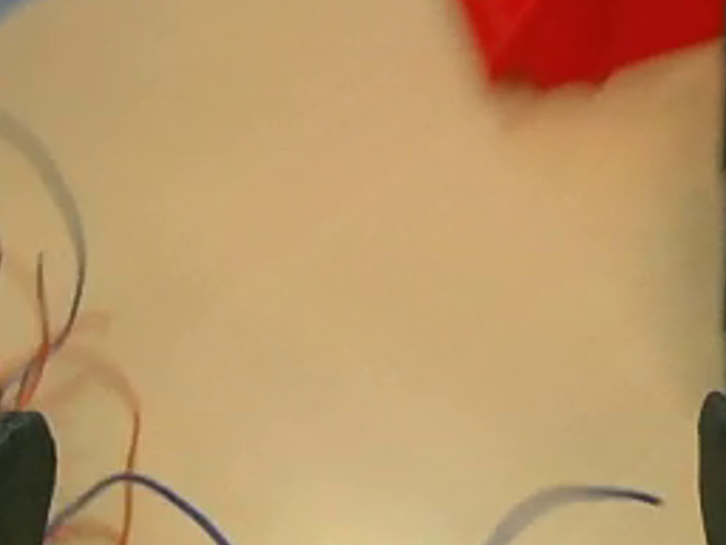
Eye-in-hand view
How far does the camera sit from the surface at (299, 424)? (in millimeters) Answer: 503
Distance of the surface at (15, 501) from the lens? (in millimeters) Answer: 135
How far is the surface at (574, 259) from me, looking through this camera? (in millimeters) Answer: 527
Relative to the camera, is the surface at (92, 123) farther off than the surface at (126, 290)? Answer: Yes
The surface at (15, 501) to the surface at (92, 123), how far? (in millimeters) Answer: 561
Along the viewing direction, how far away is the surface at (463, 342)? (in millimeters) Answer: 512
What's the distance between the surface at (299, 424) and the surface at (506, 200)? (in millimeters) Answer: 155
